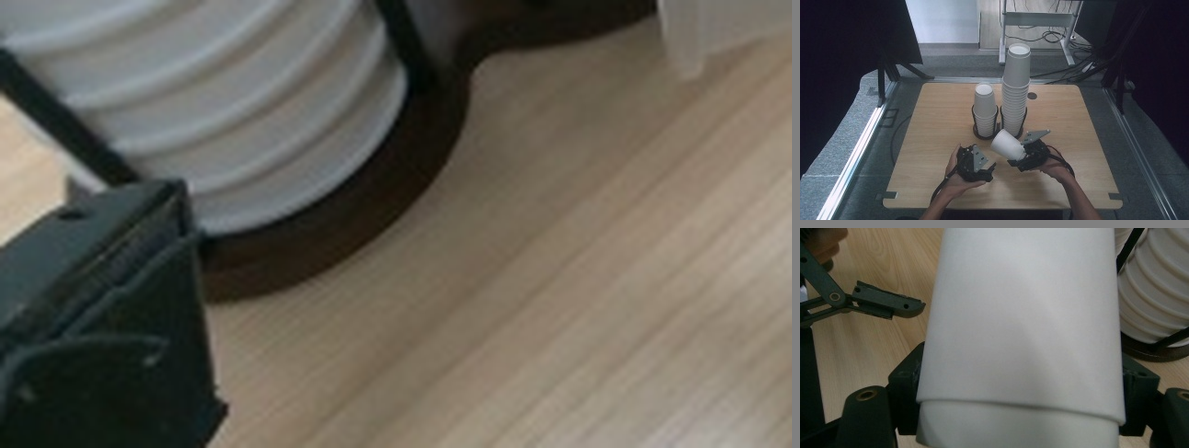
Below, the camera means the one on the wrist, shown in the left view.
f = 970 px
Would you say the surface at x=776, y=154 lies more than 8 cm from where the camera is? Yep
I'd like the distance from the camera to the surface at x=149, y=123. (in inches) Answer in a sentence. From the lens, the surface at x=149, y=123 is about 8.0 in away.
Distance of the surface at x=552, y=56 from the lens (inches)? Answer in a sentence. The camera is separated from the surface at x=552, y=56 by 9.6 in.
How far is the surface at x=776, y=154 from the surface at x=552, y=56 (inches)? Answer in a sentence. Measured point to point, the surface at x=776, y=154 and the surface at x=552, y=56 are 2.6 in apart.
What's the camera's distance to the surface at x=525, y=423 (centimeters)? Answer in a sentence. From the viewpoint of this photo, the surface at x=525, y=423 is 18.4 cm away.
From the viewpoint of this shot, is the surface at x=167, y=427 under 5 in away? Yep
